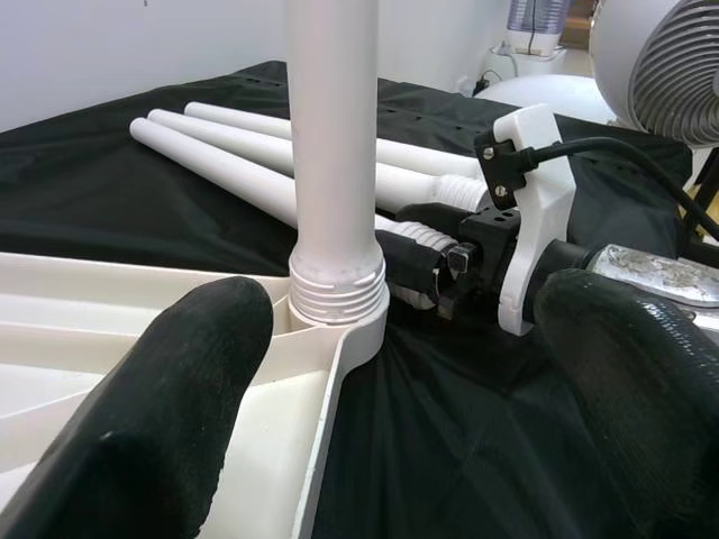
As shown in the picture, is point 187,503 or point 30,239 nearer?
point 187,503

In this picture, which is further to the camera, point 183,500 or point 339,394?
point 339,394

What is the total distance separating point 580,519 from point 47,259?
0.995 ft

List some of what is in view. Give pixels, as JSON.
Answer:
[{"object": "white fan", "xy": [663, 62]}]

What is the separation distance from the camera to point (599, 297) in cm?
8.0

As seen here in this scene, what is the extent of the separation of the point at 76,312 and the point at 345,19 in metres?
0.229

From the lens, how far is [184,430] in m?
0.062

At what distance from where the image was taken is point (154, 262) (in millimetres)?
321

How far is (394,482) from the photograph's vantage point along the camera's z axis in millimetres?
182

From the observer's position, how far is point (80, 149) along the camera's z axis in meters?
0.489

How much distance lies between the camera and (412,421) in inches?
8.08

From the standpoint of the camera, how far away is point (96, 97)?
1.766 feet

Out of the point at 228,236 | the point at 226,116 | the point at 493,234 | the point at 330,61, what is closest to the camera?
the point at 330,61

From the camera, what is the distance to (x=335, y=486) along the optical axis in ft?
0.594

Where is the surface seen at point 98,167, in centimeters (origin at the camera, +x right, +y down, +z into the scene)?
(-26.8, -10.1, 46.3)

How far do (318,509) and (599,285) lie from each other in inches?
5.53

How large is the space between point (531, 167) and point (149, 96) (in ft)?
1.862

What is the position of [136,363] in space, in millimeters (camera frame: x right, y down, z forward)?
(-31, 13, 63)
